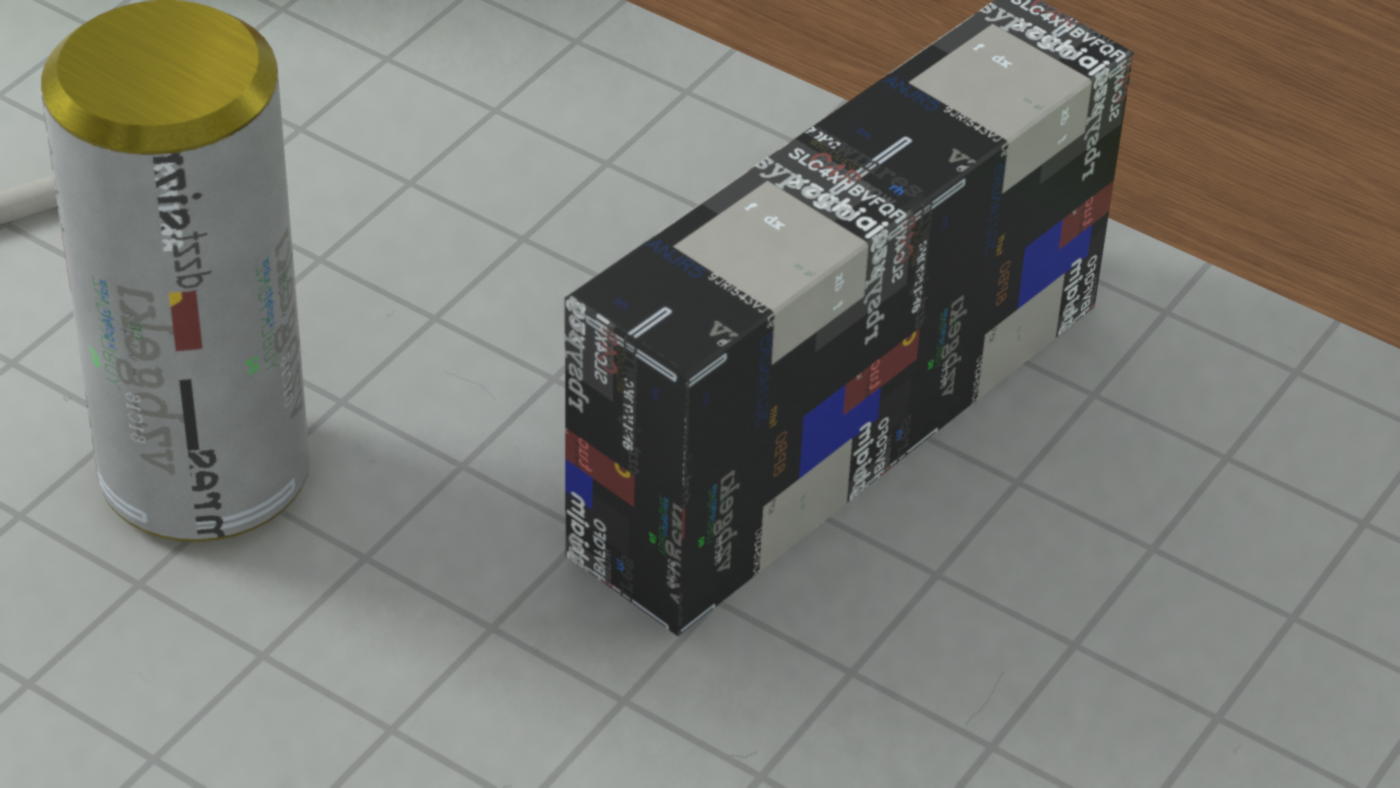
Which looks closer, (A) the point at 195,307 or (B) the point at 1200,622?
(A) the point at 195,307

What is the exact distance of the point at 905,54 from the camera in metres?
2.282

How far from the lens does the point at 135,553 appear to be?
810 millimetres

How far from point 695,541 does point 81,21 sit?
295 mm

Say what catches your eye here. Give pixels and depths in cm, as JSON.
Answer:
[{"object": "box", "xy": [836, 306], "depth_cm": 76.9}]

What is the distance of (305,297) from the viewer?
877 millimetres

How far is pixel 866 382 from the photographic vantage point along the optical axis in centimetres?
80.1

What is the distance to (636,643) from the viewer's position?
79.3 cm

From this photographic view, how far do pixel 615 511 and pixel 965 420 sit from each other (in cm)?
11.4

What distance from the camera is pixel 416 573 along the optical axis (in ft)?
2.649

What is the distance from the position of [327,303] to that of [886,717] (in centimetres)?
20.1

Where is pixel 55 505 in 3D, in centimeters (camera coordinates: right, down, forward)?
(-16.2, 2.8, 82.0)

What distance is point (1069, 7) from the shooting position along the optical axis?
7.629ft

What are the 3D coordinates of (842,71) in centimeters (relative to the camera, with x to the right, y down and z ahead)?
(9.9, -22.4, 226.7)

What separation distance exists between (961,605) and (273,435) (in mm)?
173

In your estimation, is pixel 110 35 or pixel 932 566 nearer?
pixel 110 35

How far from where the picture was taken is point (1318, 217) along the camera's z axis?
2171 millimetres
